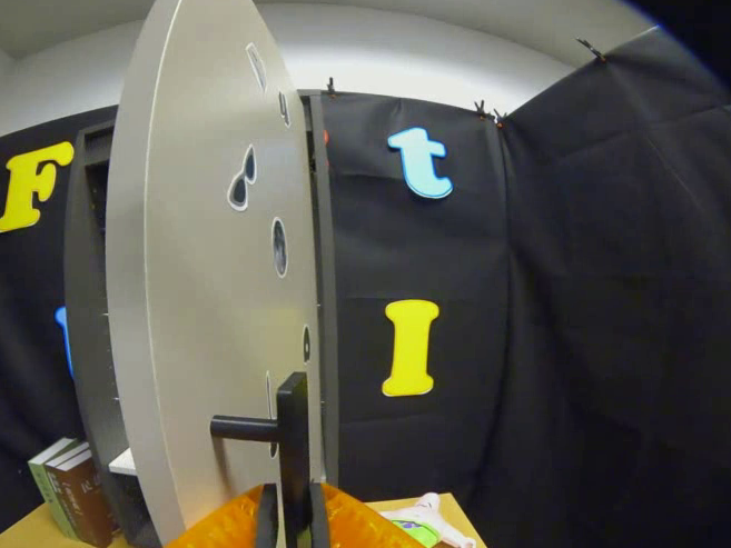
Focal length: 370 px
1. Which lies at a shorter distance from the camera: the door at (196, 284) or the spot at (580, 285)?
The door at (196, 284)
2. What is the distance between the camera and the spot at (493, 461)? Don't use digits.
Ninety-six centimetres
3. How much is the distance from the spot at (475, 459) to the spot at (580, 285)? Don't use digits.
Seventy-one centimetres
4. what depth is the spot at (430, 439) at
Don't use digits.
Ninety-seven centimetres
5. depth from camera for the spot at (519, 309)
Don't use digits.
One hundred two centimetres
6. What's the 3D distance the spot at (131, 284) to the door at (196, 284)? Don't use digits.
Three centimetres
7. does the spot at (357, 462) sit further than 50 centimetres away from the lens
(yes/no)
Yes
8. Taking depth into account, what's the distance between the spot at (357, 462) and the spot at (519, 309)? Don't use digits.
Seventy-one centimetres
